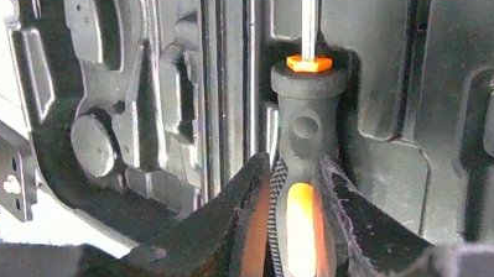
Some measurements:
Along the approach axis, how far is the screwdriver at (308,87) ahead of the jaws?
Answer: 20 millimetres
